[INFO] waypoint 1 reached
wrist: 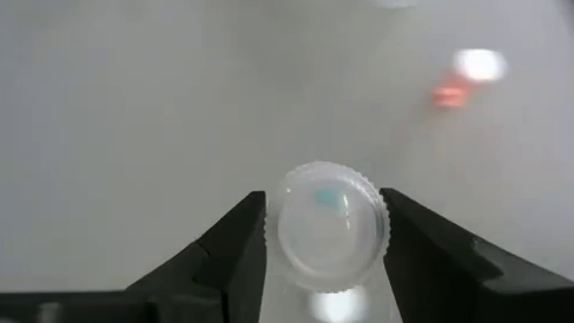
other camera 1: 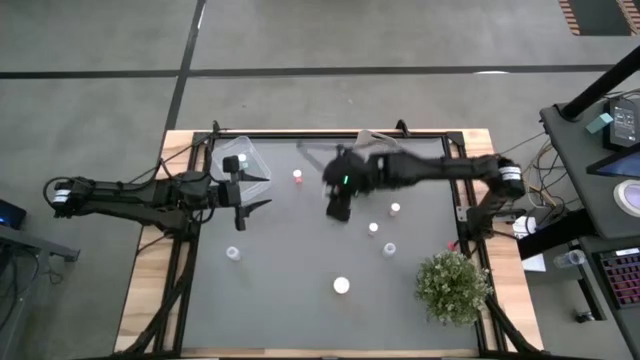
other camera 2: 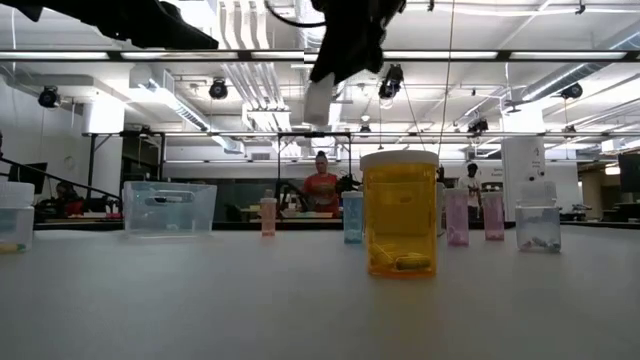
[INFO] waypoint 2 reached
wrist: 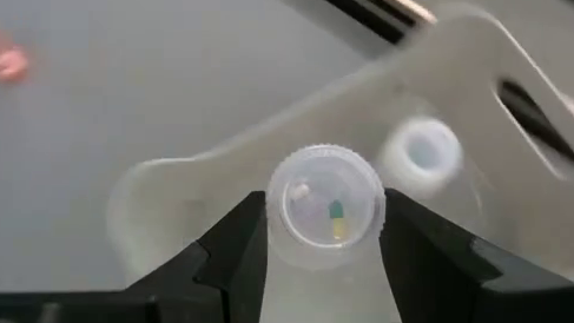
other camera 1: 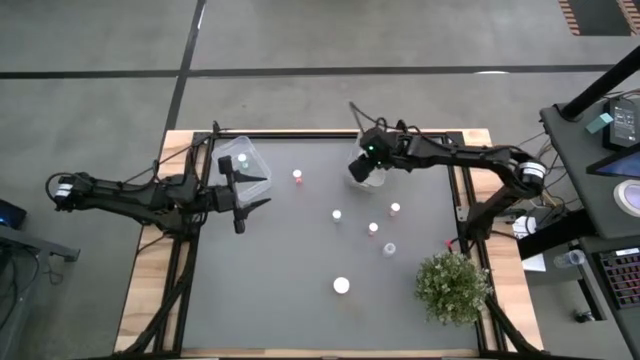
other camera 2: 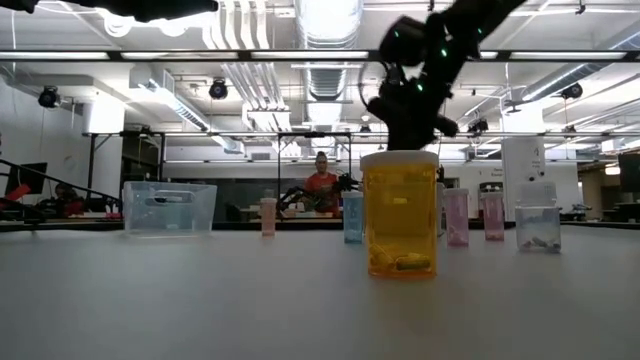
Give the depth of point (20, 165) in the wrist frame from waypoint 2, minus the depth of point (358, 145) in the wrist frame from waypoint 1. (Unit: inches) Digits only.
-2.8

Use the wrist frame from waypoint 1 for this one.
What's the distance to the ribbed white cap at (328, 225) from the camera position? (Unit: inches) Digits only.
3.8

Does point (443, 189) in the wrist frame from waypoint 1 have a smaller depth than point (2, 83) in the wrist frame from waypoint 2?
No.

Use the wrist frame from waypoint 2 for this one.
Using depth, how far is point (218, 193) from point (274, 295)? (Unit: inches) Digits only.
2.6

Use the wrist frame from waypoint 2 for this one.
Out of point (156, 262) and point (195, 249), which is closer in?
point (195, 249)

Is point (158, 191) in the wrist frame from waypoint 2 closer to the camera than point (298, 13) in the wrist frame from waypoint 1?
Yes.

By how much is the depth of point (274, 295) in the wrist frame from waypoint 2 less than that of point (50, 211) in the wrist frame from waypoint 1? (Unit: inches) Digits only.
2.7

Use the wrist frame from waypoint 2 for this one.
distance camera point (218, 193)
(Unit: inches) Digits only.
9.1

